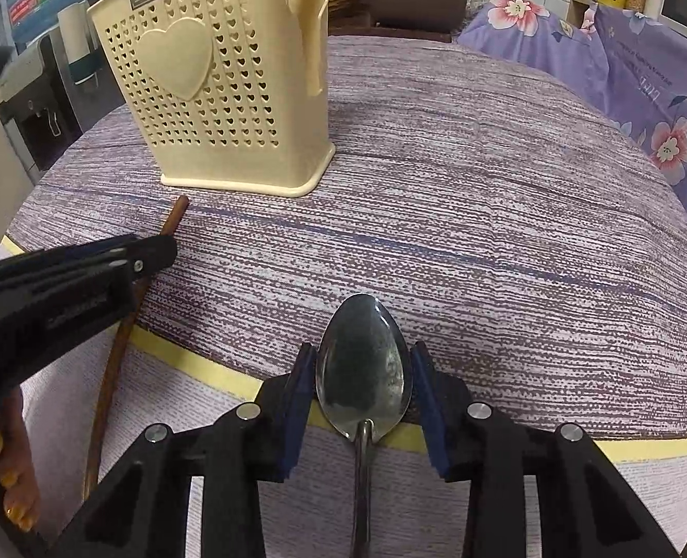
Measured from the camera, pixel (449, 145) is 21.5 cm away.
The range from the camera to the metal spoon located at (362, 367) is 11.1 cm.
Pixel (95, 322) is at a depth of 7.9 cm.
Relative to the camera, pixel (356, 246) sits at a depth of 16.4 cm.
Of the two, pixel (399, 415) and pixel (289, 404), the farther is pixel (399, 415).
From where the picture was taken, pixel (479, 379) is about 11.9 cm away.
The actual distance between pixel (468, 190) and the metal spoon located at (362, 367) is close to 13.5 cm.
Going straight from pixel (449, 145) to pixel (95, 322) covers 23.9 cm.
